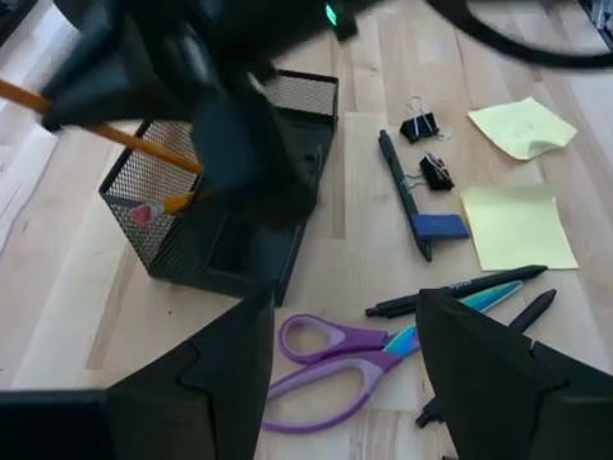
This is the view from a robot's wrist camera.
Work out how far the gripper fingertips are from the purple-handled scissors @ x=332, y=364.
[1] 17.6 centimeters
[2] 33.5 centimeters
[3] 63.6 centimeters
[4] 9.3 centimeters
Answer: 1
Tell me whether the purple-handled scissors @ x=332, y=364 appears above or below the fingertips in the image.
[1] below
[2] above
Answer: 1
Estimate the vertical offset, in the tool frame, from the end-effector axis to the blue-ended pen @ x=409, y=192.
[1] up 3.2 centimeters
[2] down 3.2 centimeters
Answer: 2
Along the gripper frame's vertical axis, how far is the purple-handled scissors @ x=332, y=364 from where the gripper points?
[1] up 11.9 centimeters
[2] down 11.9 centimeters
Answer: 2
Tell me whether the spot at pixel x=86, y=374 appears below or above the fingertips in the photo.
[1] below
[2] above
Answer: 1
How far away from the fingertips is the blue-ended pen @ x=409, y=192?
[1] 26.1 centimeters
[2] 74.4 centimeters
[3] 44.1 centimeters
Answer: 1
